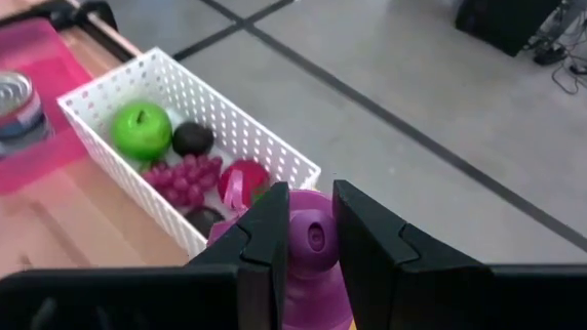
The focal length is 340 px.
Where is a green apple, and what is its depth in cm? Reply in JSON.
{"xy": [142, 129], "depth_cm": 43.3}
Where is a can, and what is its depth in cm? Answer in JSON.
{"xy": [1, 109], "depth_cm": 41.8}
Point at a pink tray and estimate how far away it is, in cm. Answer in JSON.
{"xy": [24, 47], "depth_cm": 55.6}
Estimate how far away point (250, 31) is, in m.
2.09
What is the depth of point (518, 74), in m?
2.15
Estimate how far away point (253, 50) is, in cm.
197.9
